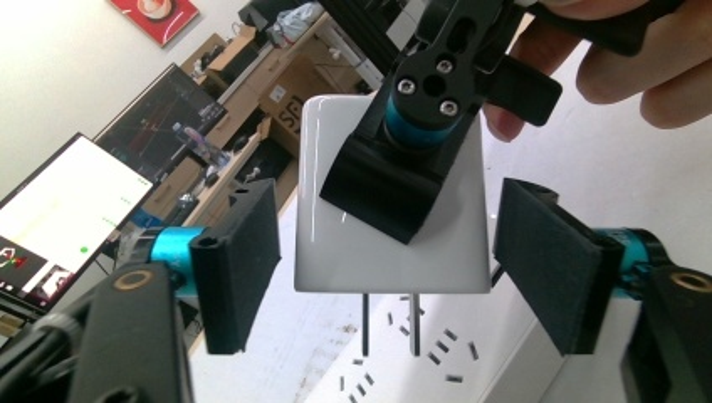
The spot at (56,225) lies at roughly 4.5 ft from the camera.
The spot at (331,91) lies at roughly 8.9 ft from the camera.
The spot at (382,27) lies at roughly 4.4 ft from the camera.
